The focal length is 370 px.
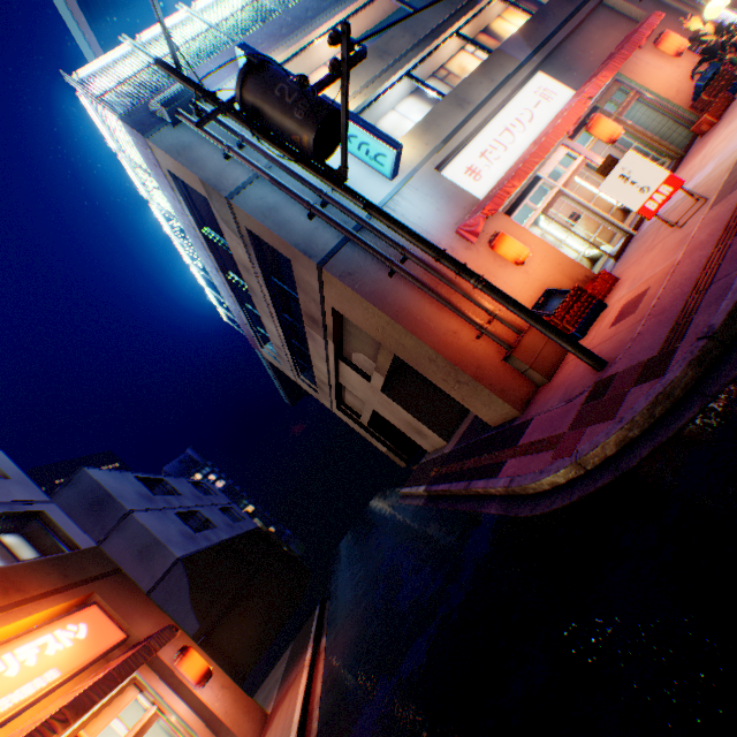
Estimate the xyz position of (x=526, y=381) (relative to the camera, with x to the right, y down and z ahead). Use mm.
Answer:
(3558, 298, 8281)

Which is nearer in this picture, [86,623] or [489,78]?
[86,623]

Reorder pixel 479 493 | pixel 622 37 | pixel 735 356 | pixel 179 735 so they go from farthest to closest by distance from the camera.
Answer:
1. pixel 622 37
2. pixel 179 735
3. pixel 479 493
4. pixel 735 356

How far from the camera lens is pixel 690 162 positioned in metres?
9.96

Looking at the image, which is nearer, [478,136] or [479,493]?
[479,493]

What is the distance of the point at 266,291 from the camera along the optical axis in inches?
521

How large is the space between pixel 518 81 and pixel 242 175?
30.0ft

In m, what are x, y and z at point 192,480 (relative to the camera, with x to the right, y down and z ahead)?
(-13.31, 8.51, 27.94)

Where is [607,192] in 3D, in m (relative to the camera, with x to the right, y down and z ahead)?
(4.87, -3.58, 7.50)

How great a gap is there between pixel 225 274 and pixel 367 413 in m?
9.48

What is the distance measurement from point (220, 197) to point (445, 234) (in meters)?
5.85

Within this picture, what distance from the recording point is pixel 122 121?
988 cm

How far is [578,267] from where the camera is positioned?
9.40 m

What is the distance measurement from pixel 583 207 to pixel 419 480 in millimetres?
10266

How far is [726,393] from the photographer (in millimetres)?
3436

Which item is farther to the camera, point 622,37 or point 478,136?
point 622,37

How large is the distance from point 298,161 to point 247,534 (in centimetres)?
2604

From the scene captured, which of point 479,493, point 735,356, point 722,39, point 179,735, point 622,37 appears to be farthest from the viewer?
point 622,37

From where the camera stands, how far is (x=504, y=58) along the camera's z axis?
1186cm

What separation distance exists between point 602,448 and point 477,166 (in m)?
9.18

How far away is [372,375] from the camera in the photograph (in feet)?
45.1

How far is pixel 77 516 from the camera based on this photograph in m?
15.7

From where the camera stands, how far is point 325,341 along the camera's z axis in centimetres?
1323
